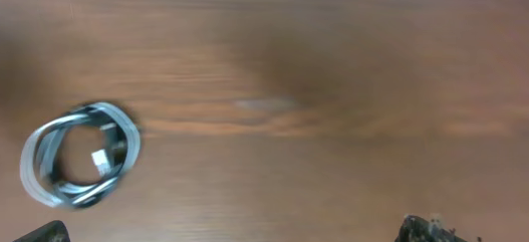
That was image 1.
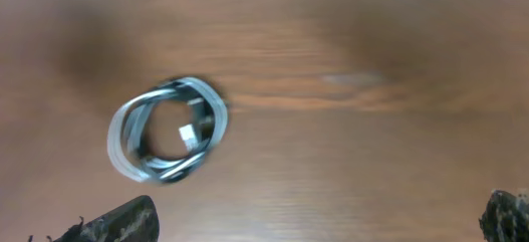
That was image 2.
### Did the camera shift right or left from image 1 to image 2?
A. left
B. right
A

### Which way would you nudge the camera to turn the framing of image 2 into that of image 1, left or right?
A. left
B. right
B

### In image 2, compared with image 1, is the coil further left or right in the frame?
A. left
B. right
B

